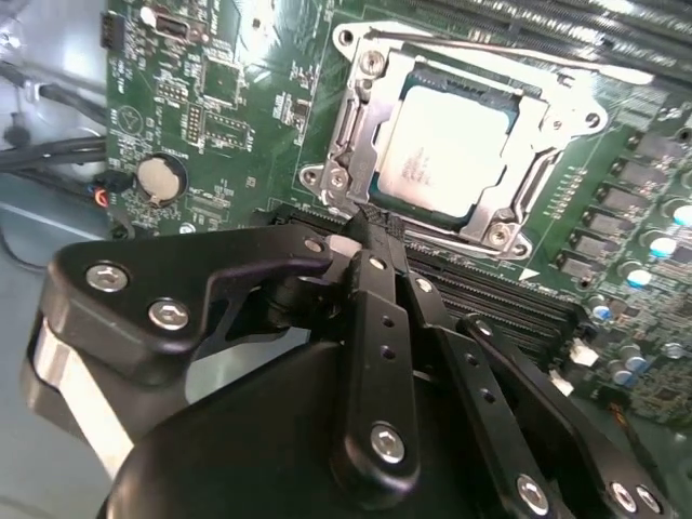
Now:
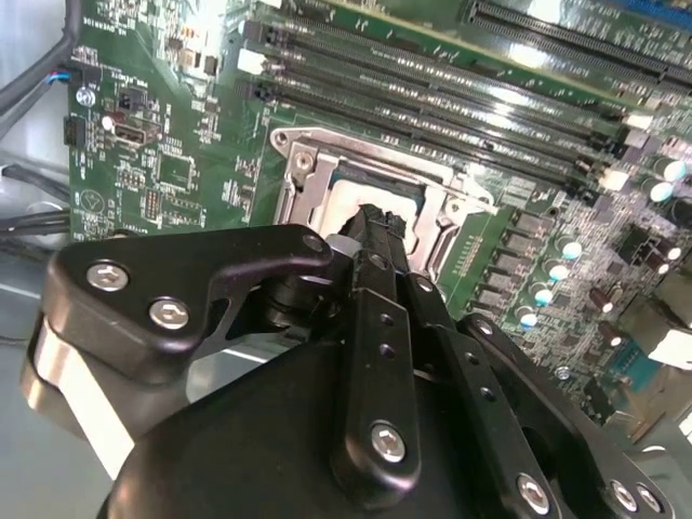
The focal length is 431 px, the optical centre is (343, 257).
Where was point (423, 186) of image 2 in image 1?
[517, 97]
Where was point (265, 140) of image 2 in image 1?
[327, 40]
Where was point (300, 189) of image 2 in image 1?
[365, 101]
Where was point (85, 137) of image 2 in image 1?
[124, 41]
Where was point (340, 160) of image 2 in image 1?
[416, 62]
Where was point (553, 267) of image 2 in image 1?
[677, 209]
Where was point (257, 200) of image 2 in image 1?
[313, 117]
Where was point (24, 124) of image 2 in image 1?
[62, 31]
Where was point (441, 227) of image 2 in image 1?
[536, 153]
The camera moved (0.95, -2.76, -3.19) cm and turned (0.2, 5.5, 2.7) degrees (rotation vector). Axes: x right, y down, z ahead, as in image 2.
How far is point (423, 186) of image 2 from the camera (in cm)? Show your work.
Same point in image 1: (517, 97)
Lens distortion: small
Without the rotation = (517, 97) rotated by (-0.2, -5.5, -2.7) degrees = (463, 97)
Shift in y = 97 - 186 = -89 px
Pixels from centre = 97 - 257 = -160 px
Depth = (focal length · move down - pixels from centre · move ahead) / shift = (431 · (-2.76) - (-160) · (-3.19)) / (-89) = (-1189.56 - 510.4) / (-89) = -1699.96 / (-89) = 19.1 cm
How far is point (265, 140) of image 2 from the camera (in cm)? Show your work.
Same point in image 1: (327, 40)
Lens distortion: small
Without the rotation = (327, 40) rotated by (-0.2, -5.5, -2.7) degrees = (275, 42)
Shift in y = 42 - 140 = -98 px
Pixels from centre = 42 - 257 = -215 px
Depth = (focal length · move down - pixels from centre · move ahead) / shift = (431 · (-2.76) - (-215) · (-3.19)) / (-98) = (-1189.56 - 685.85) / (-98) = -1875.41 / (-98) = 19.1 cm
